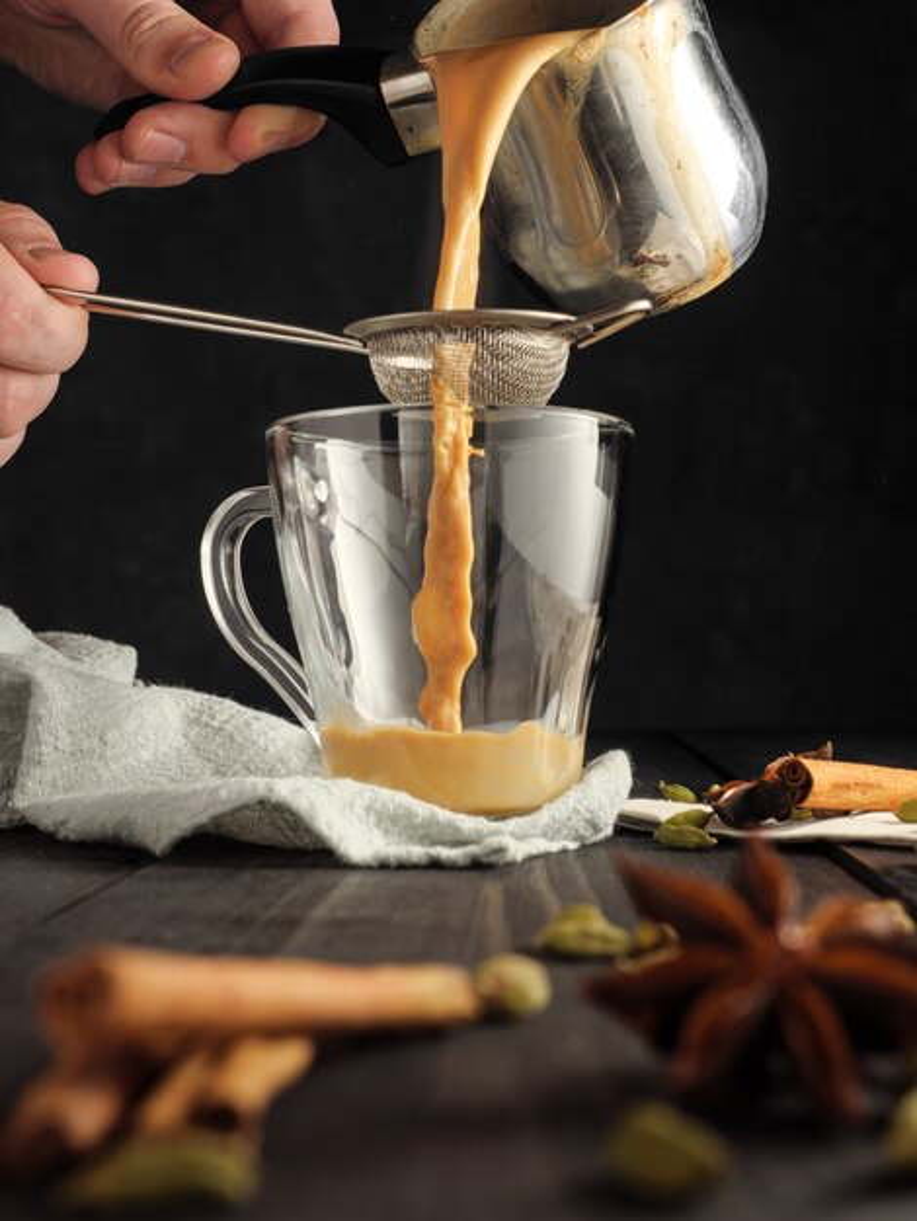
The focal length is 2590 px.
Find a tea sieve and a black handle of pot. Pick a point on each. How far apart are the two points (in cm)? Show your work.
Tea sieve: at (422, 340), depth ≈ 60.9 cm
Black handle of pot: at (307, 90), depth ≈ 62.6 cm
Difference across the image ≈ 6.8 cm
Depth difference = 62.6 − 60.9 = 1.7 cm
Straight-line distance = √(difference across the image² + depth difference²) = √(6.8² + 1.7²) = 7.0 cm
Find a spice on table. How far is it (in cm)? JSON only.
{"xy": [242, 997], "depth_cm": 37.8}
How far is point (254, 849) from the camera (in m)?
0.55
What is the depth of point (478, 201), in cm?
61.8
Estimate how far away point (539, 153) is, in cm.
61.4
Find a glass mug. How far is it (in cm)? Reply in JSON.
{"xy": [381, 578], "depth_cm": 56.2}
